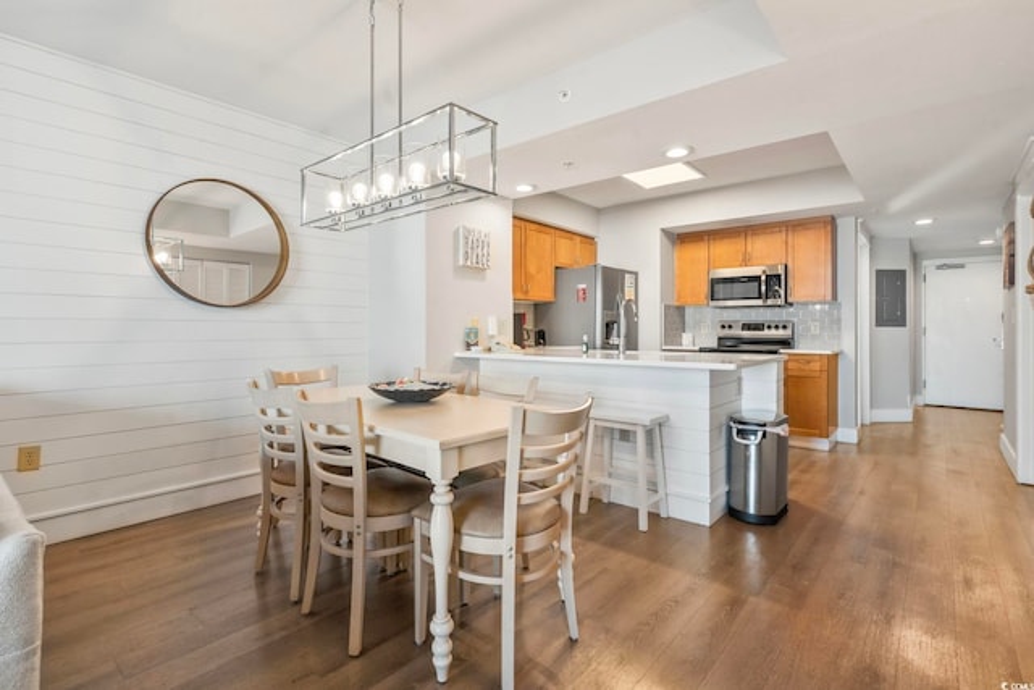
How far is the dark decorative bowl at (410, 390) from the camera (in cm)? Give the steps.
Opposite edges: (368, 387), (452, 387)
Real span ≈ 39.5 cm
Apparent span = 452 − 368 = 84 px
Focal length ≈ 520 px
Distance from the camera = focal length × real span ÷ apparent span = 520 × 39.5 ÷ 84 = 244.5 cm
